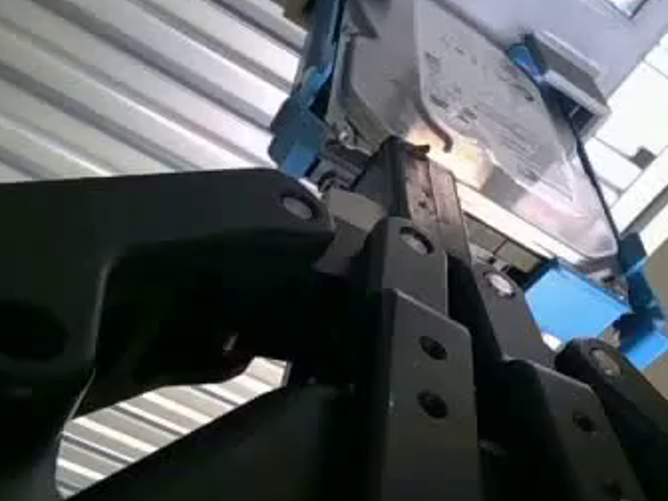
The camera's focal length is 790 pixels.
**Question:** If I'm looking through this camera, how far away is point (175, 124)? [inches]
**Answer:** About 14.1 inches from the camera.

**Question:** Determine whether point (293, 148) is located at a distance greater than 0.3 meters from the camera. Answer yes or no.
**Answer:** No.

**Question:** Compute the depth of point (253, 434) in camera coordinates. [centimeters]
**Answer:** The depth is 8.1 centimeters.

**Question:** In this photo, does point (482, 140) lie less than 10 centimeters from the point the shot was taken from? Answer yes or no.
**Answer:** No.

